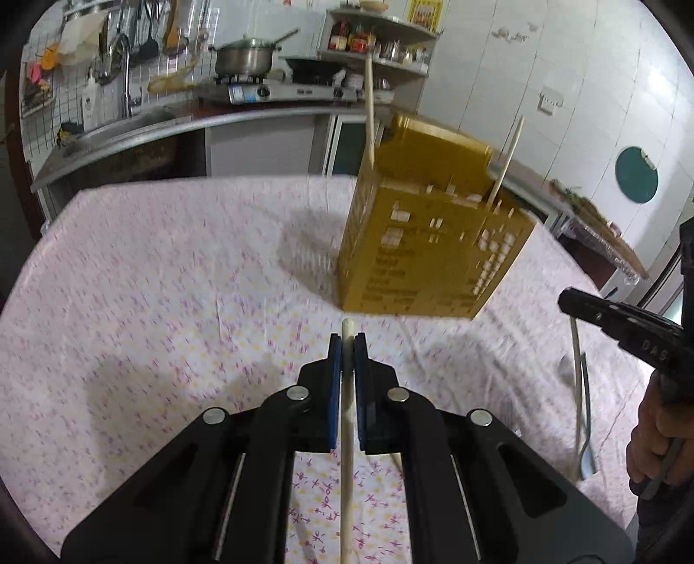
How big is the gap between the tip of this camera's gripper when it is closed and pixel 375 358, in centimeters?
9.7

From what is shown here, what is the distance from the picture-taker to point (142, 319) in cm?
18.6

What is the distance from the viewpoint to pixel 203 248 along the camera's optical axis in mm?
262

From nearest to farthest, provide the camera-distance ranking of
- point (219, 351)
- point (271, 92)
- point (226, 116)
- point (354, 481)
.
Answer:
point (354, 481) < point (219, 351) < point (226, 116) < point (271, 92)

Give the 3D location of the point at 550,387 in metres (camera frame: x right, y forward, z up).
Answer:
(0.234, 0.222, -0.126)

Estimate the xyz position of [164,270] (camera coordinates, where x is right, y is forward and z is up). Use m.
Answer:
(-0.186, 0.228, 0.006)

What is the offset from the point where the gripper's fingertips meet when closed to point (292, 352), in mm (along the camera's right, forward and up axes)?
(-43, 75, -25)

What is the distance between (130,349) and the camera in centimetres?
16.3

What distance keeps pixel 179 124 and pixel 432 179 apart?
2.574ft

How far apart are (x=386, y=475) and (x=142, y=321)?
233 mm

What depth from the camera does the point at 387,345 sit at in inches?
9.03

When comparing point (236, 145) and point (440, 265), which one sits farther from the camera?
point (236, 145)

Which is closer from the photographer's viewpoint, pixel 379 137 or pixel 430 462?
pixel 430 462

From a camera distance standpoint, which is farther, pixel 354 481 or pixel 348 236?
pixel 348 236

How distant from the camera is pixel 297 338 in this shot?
8.50 inches

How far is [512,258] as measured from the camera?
8.57 inches

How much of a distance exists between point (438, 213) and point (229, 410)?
0.205 meters

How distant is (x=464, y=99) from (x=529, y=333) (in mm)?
1722

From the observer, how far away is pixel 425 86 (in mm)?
1461

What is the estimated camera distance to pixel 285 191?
38.2 cm

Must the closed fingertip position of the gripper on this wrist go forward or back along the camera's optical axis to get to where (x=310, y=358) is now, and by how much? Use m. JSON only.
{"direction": "forward", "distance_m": 0.075}

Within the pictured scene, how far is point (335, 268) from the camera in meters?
0.286

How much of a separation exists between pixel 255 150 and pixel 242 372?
3.268 ft

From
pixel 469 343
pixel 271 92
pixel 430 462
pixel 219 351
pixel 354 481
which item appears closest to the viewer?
pixel 430 462

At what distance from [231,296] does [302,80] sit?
1.294 metres

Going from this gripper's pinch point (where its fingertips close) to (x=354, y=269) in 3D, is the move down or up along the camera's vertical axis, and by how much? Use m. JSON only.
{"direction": "up", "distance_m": 0.041}

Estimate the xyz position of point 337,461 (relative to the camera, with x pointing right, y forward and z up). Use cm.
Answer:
(-0.6, 15.2, -12.6)
